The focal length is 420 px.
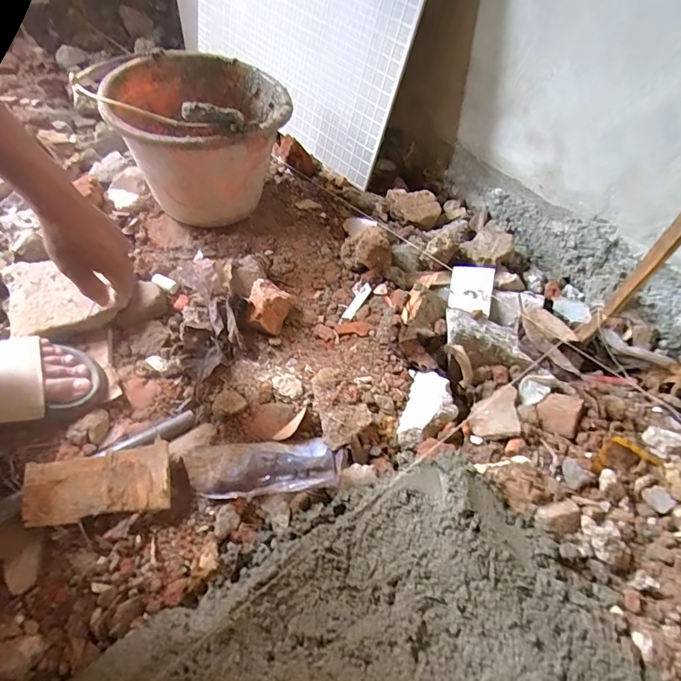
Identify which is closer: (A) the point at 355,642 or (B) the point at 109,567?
(A) the point at 355,642

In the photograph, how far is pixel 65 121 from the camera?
103.7 cm

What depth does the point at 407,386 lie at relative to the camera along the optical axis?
57.6 cm

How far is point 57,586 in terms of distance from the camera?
1.353ft

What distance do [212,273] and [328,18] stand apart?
0.535 meters

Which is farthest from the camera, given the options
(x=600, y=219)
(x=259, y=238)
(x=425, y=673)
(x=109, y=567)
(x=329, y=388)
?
(x=259, y=238)

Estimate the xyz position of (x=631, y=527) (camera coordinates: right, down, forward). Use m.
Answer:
(0.320, 0.206, 0.462)

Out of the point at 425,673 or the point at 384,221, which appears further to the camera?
the point at 384,221

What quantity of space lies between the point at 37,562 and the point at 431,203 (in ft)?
2.550

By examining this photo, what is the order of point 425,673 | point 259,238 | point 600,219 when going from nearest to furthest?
1. point 425,673
2. point 600,219
3. point 259,238

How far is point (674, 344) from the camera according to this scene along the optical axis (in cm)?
63.0

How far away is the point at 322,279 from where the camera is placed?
2.267 feet

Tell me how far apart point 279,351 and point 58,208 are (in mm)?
297

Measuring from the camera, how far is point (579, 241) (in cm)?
68.8

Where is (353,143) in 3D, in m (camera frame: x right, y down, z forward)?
(0.025, -0.385, 0.820)

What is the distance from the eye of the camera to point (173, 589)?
0.416 m

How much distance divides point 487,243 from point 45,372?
67.7 cm

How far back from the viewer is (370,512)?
429 millimetres

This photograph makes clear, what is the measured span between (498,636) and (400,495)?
144 mm

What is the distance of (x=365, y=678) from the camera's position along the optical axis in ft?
1.148

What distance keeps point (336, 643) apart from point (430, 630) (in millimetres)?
84

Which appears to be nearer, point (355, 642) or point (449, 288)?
point (355, 642)

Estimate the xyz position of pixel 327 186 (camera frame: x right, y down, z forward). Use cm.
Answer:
(-2.7, -31.0, 84.2)
